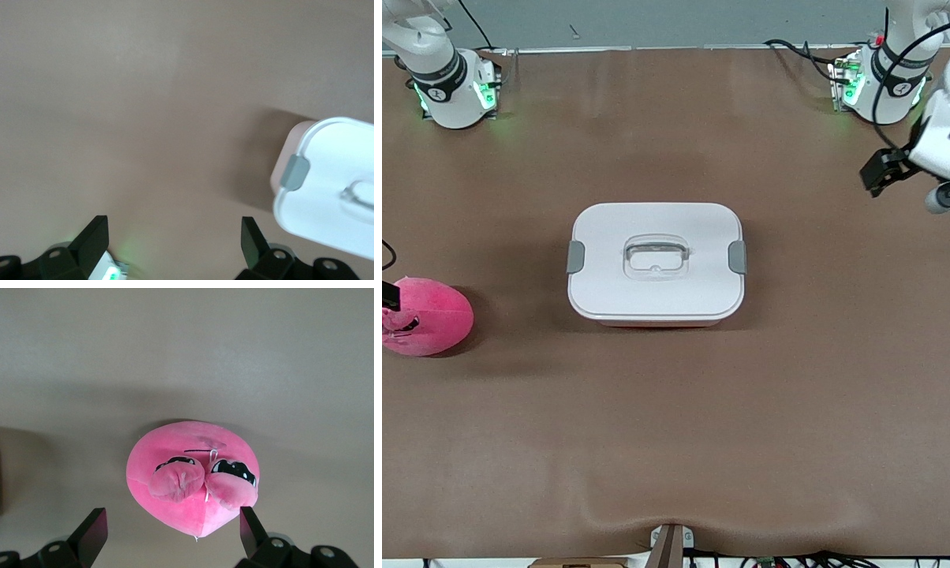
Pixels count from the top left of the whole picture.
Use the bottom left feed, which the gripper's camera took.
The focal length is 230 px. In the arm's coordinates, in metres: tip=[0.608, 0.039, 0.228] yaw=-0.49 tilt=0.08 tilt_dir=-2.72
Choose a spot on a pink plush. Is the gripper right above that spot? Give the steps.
Pink plush: pixel (195, 478)
Going straight down, the gripper lands at: (177, 489)
Error right in the image ≈ 0.016 m
Error up in the image ≈ 0.008 m
Image right, in the arm's axes = (cos(yaw), sin(yaw)) = (cos(-0.49), sin(-0.49)) = (0.882, -0.471)
Image up, in the arm's axes = (-sin(yaw), cos(yaw)) = (0.471, 0.882)
Move = error right · image right + error up · image up = 0.016 · (0.882, -0.471) + 0.008 · (0.471, 0.882) = (0.018, 0.000) m
New position = tip + move = (0.608, 0.039) + (0.018, 0.000) = (0.626, 0.039) m
Distance to move = √(0.018² + 0.000²) = 0.018 m
Lined up (within 0.02 m)? 0.018 < 0.02, so yes
